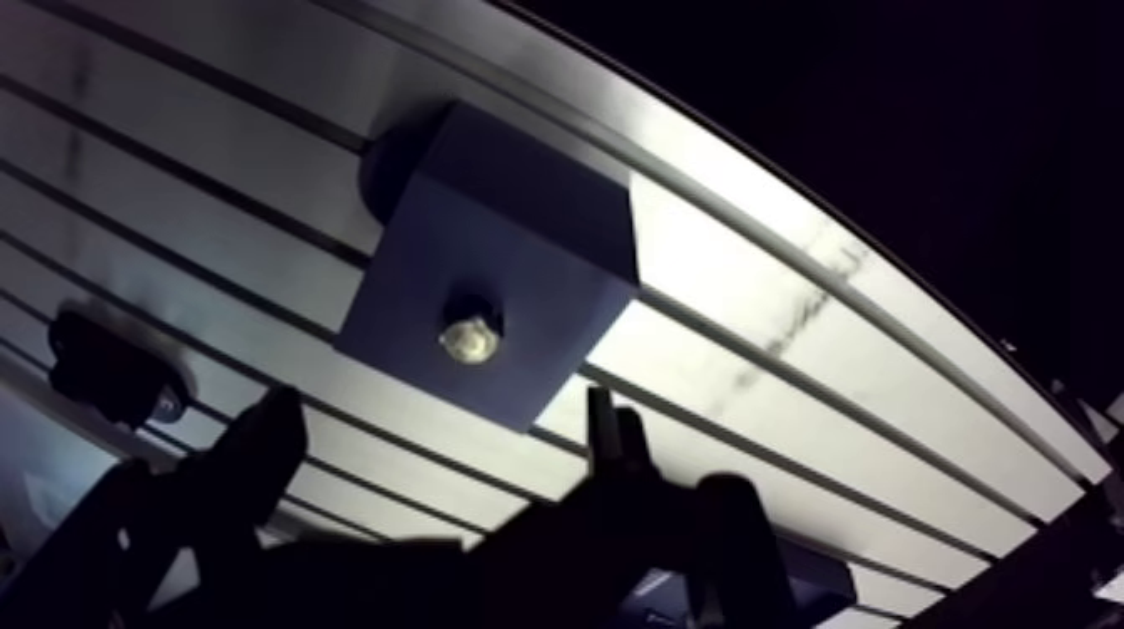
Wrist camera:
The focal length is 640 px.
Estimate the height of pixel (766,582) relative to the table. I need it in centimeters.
17.6

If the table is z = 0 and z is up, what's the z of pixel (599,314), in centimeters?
7.0

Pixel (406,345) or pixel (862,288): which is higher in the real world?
pixel (406,345)

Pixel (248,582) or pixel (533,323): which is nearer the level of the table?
pixel (533,323)

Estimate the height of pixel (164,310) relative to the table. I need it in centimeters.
0.0

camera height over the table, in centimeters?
22.7

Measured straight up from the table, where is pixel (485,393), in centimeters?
7.1

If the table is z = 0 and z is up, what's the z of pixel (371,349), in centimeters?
7.1

